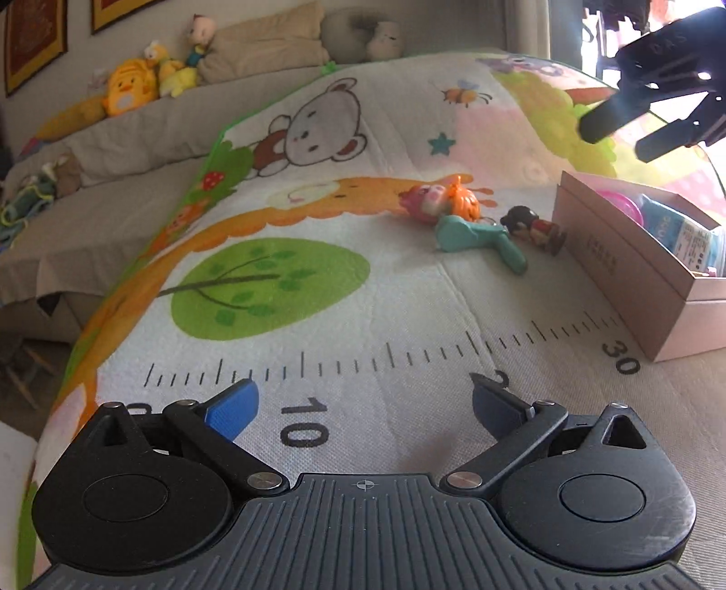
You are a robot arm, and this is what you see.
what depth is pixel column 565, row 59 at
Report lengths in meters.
0.767

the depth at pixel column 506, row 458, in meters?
0.067

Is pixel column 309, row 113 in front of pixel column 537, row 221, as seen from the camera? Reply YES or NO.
NO

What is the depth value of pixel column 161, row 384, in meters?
0.173

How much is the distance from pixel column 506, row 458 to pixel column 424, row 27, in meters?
1.421

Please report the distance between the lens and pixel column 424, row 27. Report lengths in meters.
0.975

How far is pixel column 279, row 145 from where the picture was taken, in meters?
0.623

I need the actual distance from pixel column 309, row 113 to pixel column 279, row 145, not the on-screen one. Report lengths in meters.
0.091

